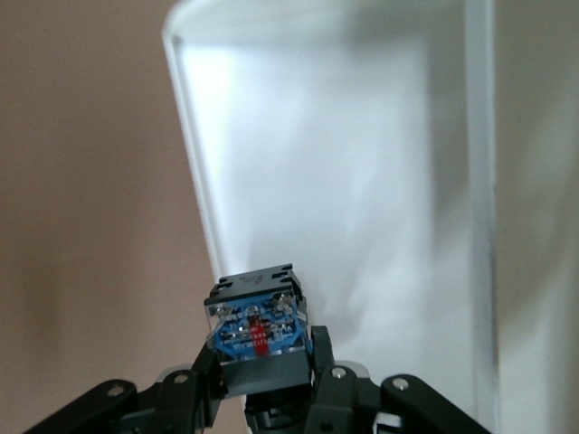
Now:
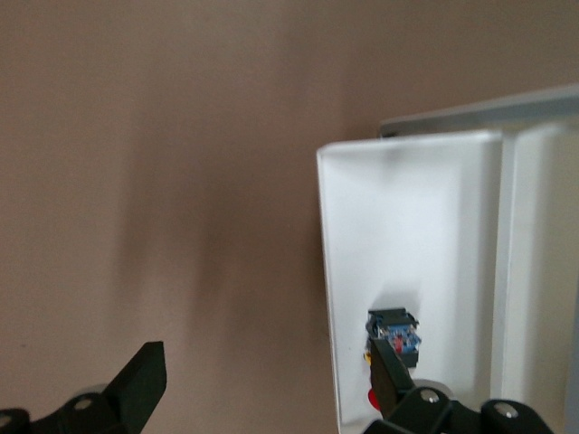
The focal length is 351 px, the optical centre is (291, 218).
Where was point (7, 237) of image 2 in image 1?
out of view
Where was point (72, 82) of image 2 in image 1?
out of view
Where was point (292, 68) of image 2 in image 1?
out of view
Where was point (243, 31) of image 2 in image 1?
out of view
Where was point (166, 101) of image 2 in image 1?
[62, 37]
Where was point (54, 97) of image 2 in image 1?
out of view
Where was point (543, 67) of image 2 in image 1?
out of view
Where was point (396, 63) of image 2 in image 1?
out of view
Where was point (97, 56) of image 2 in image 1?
out of view
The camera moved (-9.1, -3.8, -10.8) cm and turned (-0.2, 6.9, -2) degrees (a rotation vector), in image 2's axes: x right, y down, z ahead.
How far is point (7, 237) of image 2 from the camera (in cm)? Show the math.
Match in image 1: out of view, so can't triangulate
Depth by eye ≈ 40.1 cm
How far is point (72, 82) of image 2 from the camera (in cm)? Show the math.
Match in image 1: out of view, so can't triangulate
Depth by eye ≈ 37.1 cm
